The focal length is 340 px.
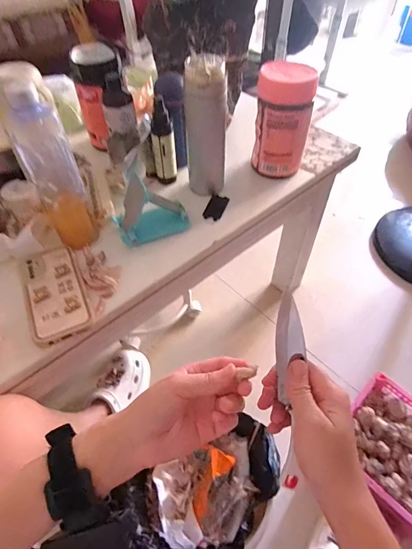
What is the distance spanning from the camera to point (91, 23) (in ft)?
4.686

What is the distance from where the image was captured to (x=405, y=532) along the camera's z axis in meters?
0.672

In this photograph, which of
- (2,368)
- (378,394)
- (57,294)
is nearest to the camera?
(2,368)

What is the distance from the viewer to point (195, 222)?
58.1 cm

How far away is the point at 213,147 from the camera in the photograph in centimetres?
56.0

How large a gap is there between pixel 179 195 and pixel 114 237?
154mm

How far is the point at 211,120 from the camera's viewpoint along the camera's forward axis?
52.6cm

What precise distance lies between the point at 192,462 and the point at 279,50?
169.2 cm

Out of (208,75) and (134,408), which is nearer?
(134,408)

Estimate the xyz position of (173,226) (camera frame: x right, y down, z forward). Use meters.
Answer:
(-0.054, -0.079, 0.565)

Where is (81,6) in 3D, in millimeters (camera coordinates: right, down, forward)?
(-515, -1110, 1427)

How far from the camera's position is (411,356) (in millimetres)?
1007

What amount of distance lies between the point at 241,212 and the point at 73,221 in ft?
0.911

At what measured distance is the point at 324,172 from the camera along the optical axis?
687 millimetres

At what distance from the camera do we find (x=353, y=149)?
733 millimetres

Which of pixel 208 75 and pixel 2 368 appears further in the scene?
pixel 208 75

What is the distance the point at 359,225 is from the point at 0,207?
1177 mm

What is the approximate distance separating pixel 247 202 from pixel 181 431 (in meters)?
0.429

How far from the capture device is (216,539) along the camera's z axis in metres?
0.519

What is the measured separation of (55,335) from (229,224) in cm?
32.4

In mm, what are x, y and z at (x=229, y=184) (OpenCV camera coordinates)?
(44, -168, 644)

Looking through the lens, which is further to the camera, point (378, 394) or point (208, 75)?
point (378, 394)

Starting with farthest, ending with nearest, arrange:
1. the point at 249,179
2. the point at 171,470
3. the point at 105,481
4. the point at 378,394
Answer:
the point at 378,394 → the point at 249,179 → the point at 171,470 → the point at 105,481
